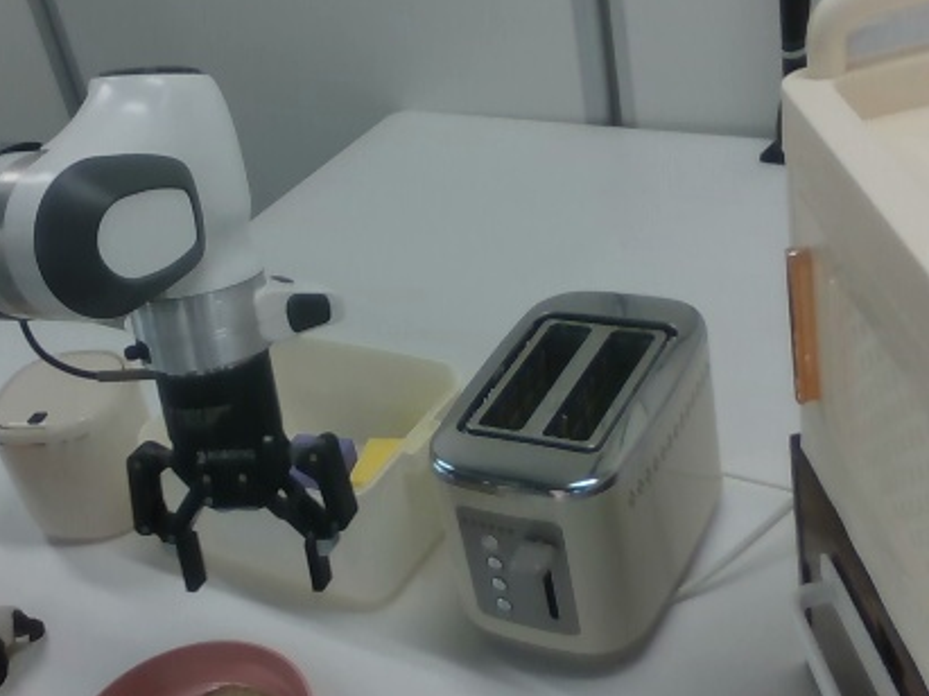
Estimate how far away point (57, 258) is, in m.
0.72
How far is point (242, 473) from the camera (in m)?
0.87
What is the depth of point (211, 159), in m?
0.80
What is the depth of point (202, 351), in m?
0.82
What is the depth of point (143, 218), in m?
0.74
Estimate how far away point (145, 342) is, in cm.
83.7
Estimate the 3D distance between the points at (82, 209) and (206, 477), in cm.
22.6
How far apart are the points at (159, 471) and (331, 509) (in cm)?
12.2
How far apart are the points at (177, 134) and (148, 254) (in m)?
0.08
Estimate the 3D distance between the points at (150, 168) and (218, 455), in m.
0.21
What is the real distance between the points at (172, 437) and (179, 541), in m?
0.09
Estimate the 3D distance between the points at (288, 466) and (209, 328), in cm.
11.1
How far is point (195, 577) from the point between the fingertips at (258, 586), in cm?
4.4
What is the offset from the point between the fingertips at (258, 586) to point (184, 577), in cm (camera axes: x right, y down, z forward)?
-5.0, -0.6, 0.2
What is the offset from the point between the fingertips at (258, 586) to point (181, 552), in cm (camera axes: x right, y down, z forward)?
-5.1, -2.3, -0.5
